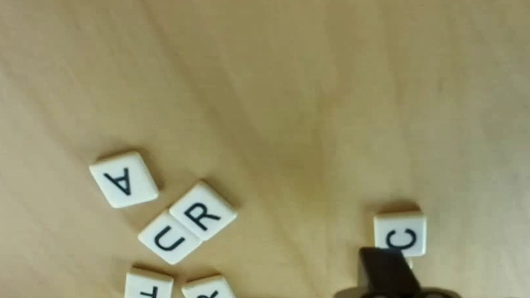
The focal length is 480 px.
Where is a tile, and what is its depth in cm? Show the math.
Pixel: (124, 178)
Opposite edges: (113, 157), (136, 204)
Span in pixels = sqrt((136 - 113)^2 + (204 - 157)^2) = 52 px
Physical span: about 1.9 cm
Distance = focal length * physical span / span in pixels = 480 * 1.9 / 52 = 17.5 cm
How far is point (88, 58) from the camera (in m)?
0.150
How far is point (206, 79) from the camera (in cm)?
15.2
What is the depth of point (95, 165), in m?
0.168
